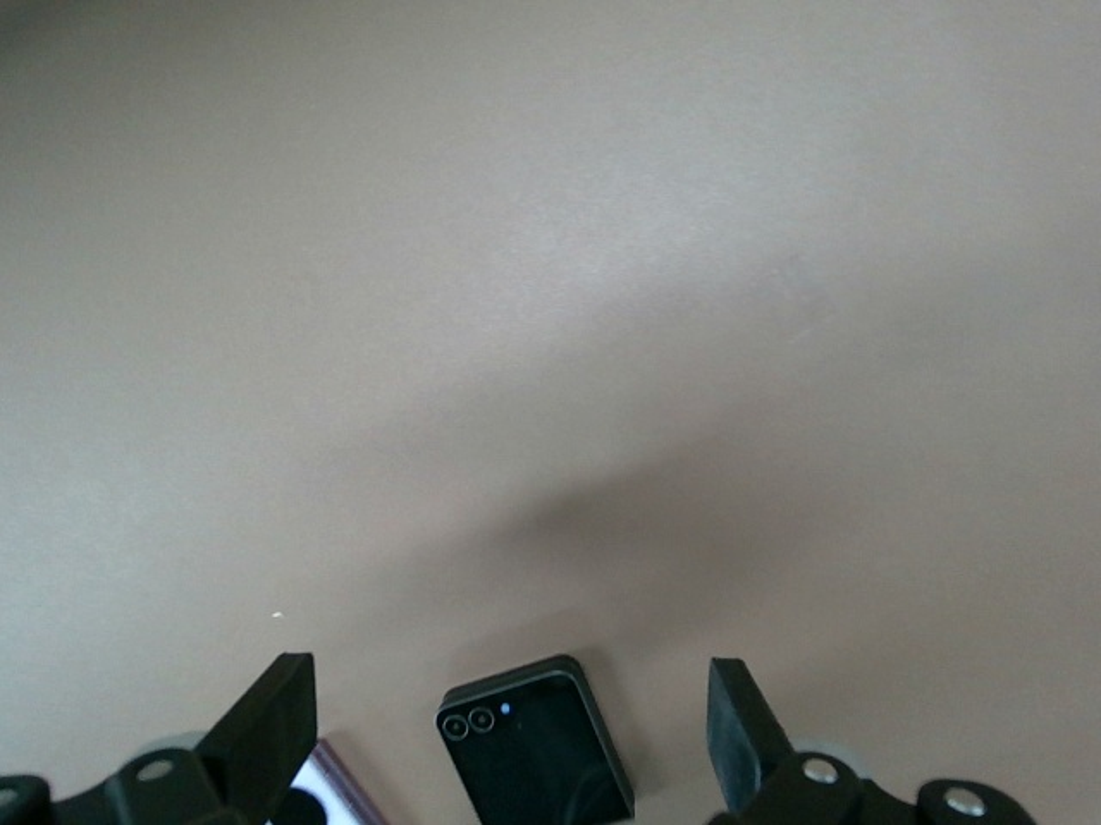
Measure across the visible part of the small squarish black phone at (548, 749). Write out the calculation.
Physical size ≈ 7.2 cm
Edges: (466, 784), (604, 727)
Apparent size = √((604 - 466)² + (784 - 727)²) = 149 px
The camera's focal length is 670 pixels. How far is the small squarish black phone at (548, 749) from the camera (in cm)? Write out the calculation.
Depth = focal length · physical size / apparent size = 670 · 7.2 / 149 = 32.4 cm
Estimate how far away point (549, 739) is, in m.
0.306
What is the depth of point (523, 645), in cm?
31.6
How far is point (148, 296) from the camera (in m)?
0.300
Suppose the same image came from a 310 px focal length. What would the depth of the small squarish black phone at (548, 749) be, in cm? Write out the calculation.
Depth = focal length · physical size / apparent size = 310 · 7.2 / 149 = 15.0 cm
